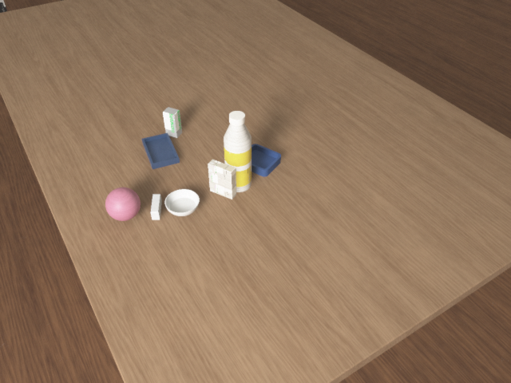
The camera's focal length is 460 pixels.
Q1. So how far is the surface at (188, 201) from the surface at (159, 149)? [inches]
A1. 7.4 inches

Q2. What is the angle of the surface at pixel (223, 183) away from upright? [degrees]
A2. 0°

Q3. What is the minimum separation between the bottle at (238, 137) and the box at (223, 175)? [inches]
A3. 0.2 inches

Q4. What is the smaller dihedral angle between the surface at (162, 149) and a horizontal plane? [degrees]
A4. 0°

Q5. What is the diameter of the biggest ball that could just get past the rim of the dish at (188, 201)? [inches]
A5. 2.6 inches

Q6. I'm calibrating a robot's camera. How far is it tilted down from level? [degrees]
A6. 44°

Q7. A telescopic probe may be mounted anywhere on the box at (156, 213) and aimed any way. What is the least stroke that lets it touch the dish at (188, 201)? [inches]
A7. 0.4 inches

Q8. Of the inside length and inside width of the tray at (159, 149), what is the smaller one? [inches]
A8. 2.1 inches

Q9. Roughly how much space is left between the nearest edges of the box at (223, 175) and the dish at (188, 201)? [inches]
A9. 1.5 inches

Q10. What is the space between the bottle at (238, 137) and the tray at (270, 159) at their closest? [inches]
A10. 0.8 inches

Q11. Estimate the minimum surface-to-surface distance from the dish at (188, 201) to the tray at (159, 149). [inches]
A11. 4.2 inches

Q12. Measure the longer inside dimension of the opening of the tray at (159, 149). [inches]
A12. 3.6 inches

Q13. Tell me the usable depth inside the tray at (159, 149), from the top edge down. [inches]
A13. 0.3 inches

